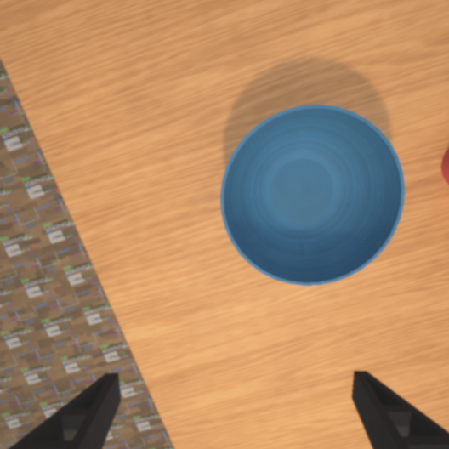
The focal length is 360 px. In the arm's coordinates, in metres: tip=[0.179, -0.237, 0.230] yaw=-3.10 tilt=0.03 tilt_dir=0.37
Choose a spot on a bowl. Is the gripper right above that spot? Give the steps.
Bowl: pixel (312, 195)
Where the gripper would land: (241, 206)
Gap right in the picture: about 0.071 m
Gap up in the picture: about 0.007 m
Picture right, in the arm's axes = (cos(yaw), sin(yaw)) = (cos(-3.10), sin(-3.10)) = (-0.999, -0.042)
Picture up, in the arm's axes = (-sin(yaw), cos(yaw)) = (0.042, -0.999)
Move = gap right * picture right + gap up * picture up = 0.071 * (-0.999, -0.042) + 0.007 * (0.042, -0.999) = (-0.071, -0.010) m
Goal = tip + move = (0.179, -0.237) + (-0.071, -0.010) = (0.108, -0.247) m
Distance to move = sqrt((-0.071)^2 + (-0.010)^2) = 0.072 m
Lined up (within 0.02 m)? 0.072 >= 0.02, so no
